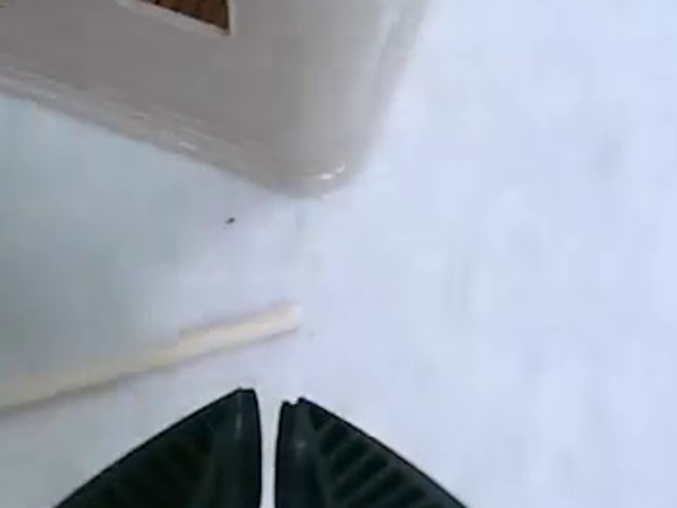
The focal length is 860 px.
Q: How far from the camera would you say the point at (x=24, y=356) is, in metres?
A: I'd say 0.197 m.
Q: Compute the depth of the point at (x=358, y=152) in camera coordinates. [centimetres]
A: Its depth is about 21.5 cm.
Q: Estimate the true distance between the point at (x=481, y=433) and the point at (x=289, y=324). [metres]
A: Roughly 0.051 m.
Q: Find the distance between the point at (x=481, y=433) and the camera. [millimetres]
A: About 196 mm from the camera.
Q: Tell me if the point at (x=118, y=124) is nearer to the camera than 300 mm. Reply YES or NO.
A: YES
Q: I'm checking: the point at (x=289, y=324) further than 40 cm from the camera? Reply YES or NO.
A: NO
